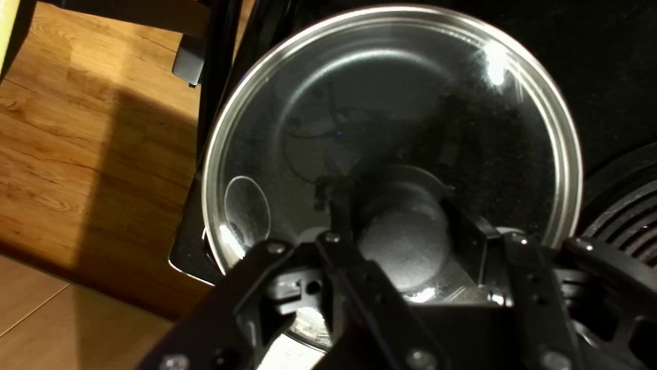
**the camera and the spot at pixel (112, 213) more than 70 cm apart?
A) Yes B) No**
A) Yes

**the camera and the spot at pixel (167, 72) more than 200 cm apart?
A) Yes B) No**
B) No

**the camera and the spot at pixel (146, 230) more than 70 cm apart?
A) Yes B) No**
A) Yes

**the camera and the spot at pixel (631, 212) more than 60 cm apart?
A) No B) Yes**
A) No

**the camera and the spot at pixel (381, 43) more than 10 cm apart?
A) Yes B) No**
A) Yes

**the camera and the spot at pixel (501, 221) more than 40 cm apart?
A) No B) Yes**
A) No

